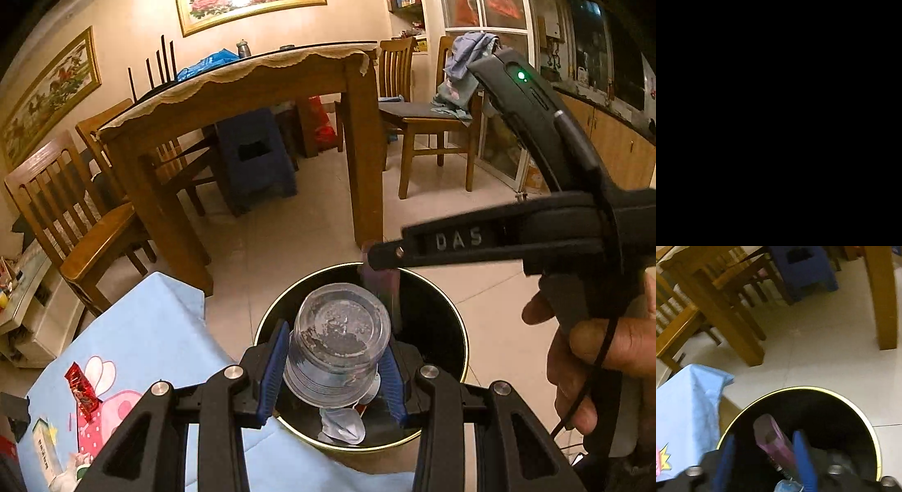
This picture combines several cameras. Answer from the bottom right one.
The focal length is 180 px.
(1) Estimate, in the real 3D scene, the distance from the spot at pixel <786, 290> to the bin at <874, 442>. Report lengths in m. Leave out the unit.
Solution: 1.283
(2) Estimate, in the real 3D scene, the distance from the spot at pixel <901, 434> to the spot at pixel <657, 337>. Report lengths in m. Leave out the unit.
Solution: 1.411
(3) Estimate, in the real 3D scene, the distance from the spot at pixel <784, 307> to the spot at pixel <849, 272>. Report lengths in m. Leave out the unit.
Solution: 0.669
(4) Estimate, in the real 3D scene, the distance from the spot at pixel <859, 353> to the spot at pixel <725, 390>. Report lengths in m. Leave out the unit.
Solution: 0.765
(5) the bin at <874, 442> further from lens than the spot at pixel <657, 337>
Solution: no
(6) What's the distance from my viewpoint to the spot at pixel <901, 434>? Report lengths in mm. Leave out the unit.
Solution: 526
